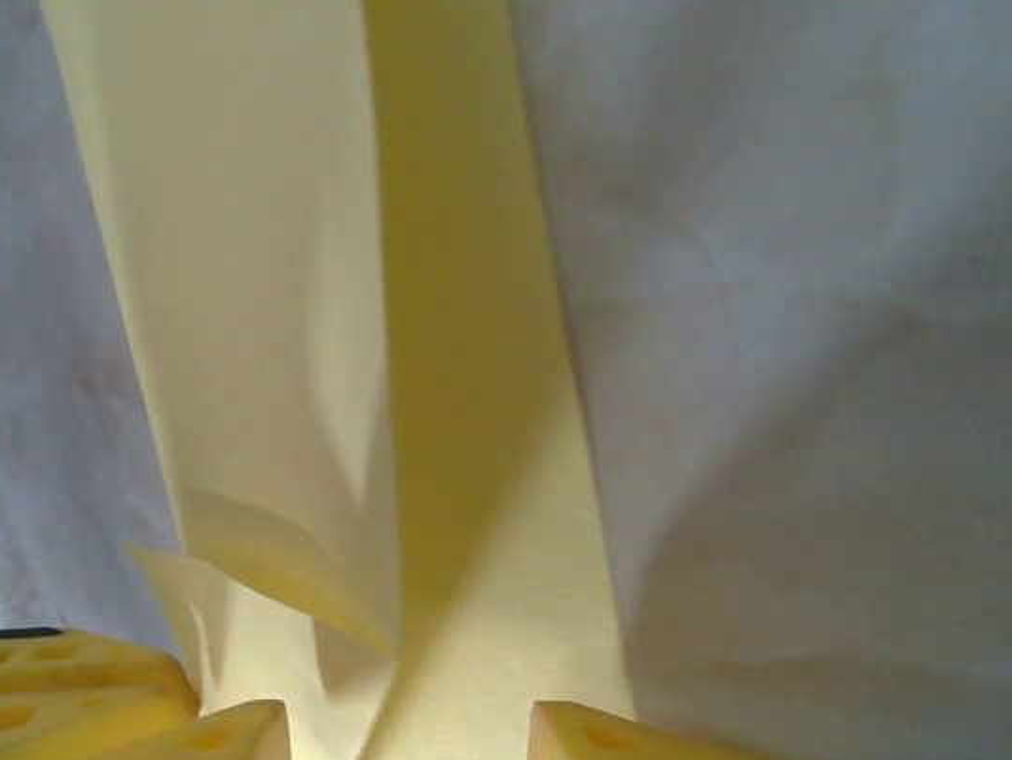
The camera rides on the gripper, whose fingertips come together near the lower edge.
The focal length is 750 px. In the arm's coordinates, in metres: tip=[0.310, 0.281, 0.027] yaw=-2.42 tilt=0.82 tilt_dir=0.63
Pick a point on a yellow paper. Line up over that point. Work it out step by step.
Yellow paper: at (239, 169)
Going straight down, the gripper lands at: (493, 681)
Gap right in the image: about -0.051 m
Gap up in the image: about 0.066 m
Image right, in the arm's axes = (cos(yaw), sin(yaw)) = (cos(-2.42), sin(-2.42)) = (-0.751, -0.661)
Image up, in the arm's axes = (-sin(yaw), cos(yaw)) = (0.661, -0.751)
Move = gap right * image right + gap up * image up = -0.051 * (-0.751, -0.661) + 0.066 * (0.661, -0.751) = (0.082, -0.016) m
Target = tip + move = (0.310, 0.281) + (0.082, -0.016) = (0.392, 0.265) m
Distance to move = sqrt(0.082^2 + (-0.016)^2) = 0.084 m
Lined up before the move (within 0.02 m)? 0.084 >= 0.02, so no
